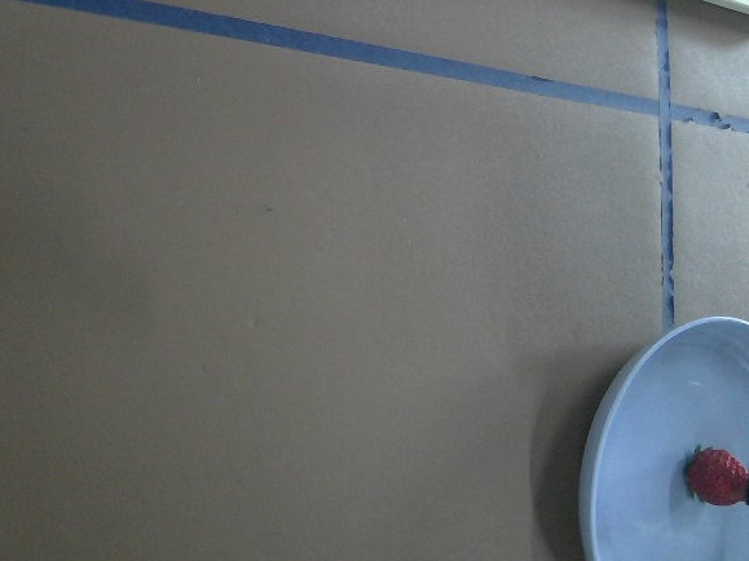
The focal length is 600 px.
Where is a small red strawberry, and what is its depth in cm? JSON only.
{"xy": [716, 476], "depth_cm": 34.6}
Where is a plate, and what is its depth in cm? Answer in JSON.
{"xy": [678, 398], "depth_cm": 35.7}
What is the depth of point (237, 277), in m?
0.269
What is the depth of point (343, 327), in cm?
28.6
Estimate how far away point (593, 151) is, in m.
0.351
